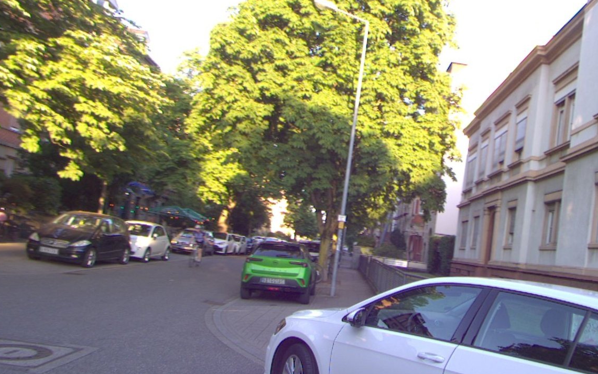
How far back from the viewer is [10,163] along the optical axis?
108 feet

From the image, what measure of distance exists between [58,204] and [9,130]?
10532 mm

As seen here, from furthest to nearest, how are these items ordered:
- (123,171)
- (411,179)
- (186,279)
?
(123,171) → (411,179) → (186,279)

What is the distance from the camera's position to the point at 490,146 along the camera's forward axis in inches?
1036

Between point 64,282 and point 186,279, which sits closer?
point 64,282

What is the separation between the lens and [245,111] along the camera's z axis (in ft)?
57.9

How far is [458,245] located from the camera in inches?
1249

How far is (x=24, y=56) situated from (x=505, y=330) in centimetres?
1311

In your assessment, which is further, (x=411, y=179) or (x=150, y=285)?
(x=411, y=179)

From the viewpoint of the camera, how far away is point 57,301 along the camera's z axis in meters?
9.38

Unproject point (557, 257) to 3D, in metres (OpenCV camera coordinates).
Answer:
(7.96, 2.05, 15.00)

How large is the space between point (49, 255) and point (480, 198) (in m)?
19.9

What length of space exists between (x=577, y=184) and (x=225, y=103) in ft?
37.8

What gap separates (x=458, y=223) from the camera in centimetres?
3270

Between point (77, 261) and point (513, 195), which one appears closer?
point (77, 261)

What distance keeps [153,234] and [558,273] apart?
1505 centimetres

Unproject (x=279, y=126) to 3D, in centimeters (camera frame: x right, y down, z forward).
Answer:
(-76, -246, 2273)

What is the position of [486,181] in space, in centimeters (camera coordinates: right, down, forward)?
(978, -31, 2614)

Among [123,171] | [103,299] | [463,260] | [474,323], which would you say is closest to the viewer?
[474,323]

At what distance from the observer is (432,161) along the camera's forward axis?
19113 millimetres

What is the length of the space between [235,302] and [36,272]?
17.5 feet

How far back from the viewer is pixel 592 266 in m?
12.8

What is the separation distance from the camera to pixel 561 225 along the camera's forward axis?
15.1 metres
